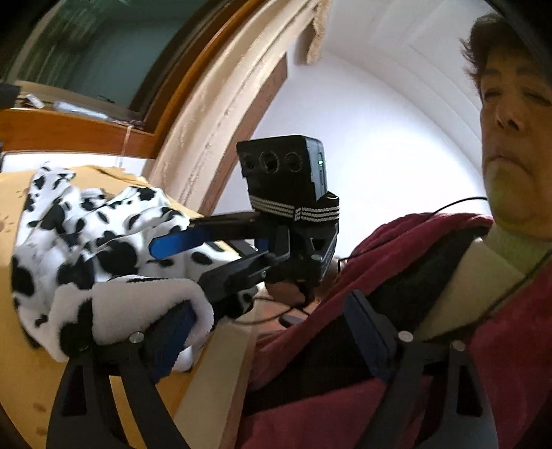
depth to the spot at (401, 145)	216.9 cm
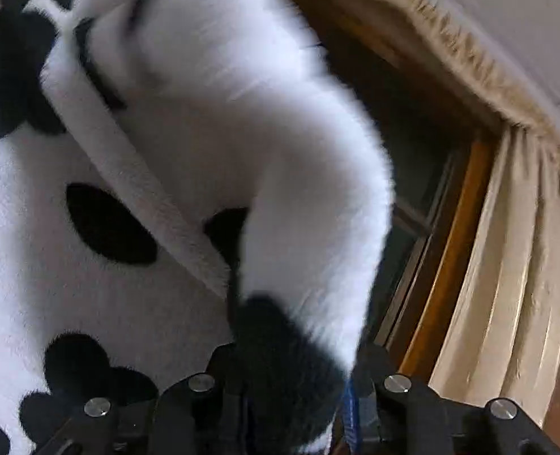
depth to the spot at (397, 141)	124.4 cm
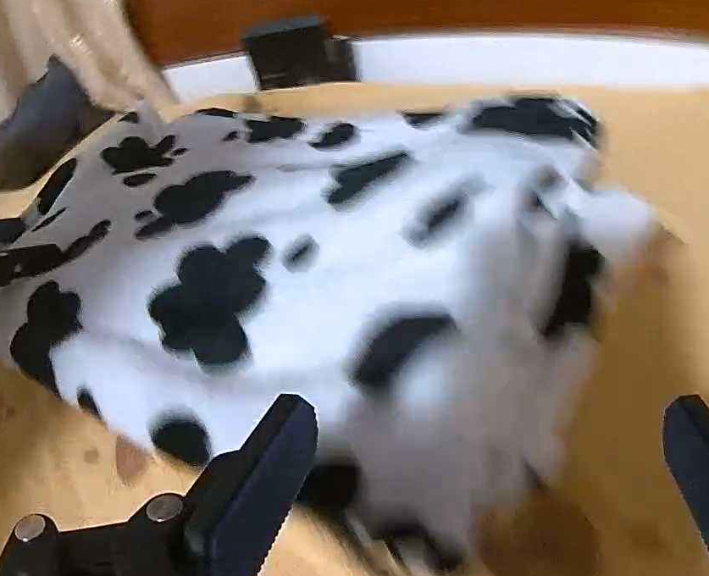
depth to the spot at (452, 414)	16.9 cm
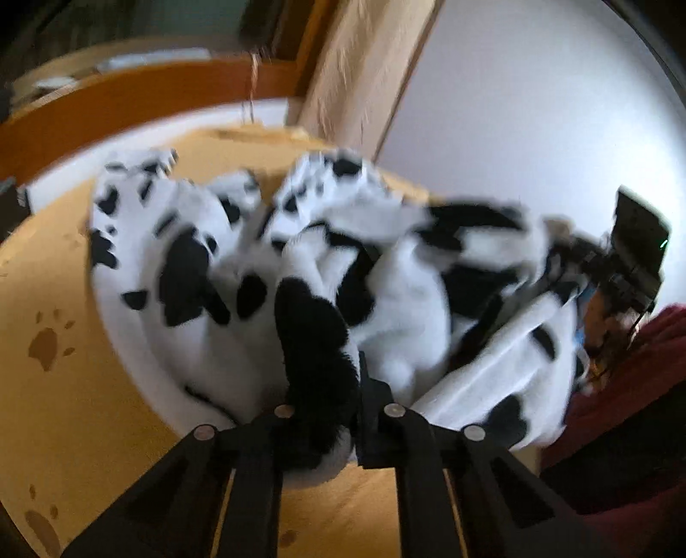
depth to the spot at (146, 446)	15.4 cm
